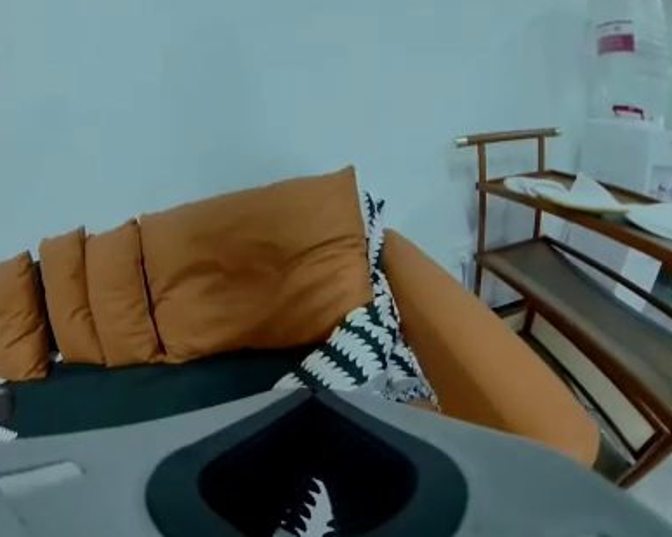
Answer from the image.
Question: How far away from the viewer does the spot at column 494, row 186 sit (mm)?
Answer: 568

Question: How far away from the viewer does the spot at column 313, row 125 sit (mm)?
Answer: 587

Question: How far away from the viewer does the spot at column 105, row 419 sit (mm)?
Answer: 372

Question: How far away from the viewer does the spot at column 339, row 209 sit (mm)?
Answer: 530

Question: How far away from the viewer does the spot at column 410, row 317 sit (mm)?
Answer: 483

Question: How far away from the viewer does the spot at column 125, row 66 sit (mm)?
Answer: 421

